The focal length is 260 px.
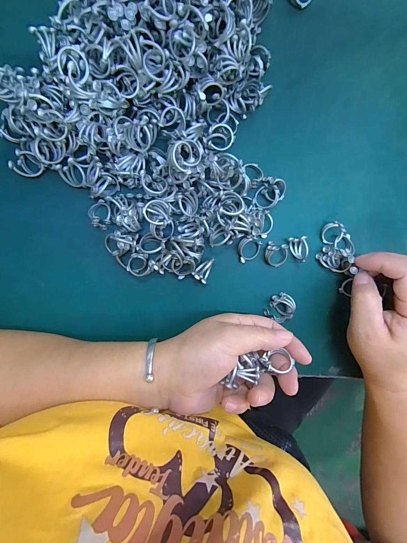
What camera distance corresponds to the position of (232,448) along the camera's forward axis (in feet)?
0.643

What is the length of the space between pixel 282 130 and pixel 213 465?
0.921 feet

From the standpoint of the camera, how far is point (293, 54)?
0.800 feet

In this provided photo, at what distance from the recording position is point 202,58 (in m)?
0.202

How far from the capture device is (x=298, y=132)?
250 millimetres

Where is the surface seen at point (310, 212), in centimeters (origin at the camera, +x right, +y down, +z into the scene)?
(10.5, -5.8, 25.8)

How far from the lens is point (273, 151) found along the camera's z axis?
0.816 ft

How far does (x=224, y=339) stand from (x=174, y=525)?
104 mm

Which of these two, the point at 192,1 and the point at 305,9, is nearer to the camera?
the point at 192,1

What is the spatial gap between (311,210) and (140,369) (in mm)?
211

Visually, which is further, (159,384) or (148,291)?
(148,291)

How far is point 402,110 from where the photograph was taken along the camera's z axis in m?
0.262

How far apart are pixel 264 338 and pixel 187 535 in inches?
4.74

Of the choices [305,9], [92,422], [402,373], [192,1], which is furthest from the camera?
[305,9]

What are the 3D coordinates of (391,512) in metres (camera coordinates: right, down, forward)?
(0.166, 0.213, 0.234)

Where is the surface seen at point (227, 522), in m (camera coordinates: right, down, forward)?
(0.013, 0.133, 0.140)

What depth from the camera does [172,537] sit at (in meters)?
0.133

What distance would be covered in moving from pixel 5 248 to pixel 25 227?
26 mm

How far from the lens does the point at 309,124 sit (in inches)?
9.91

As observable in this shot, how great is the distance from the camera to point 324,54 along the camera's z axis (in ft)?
0.809

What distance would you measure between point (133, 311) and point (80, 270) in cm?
6.0

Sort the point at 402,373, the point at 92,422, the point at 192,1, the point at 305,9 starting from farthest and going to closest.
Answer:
the point at 305,9
the point at 402,373
the point at 192,1
the point at 92,422
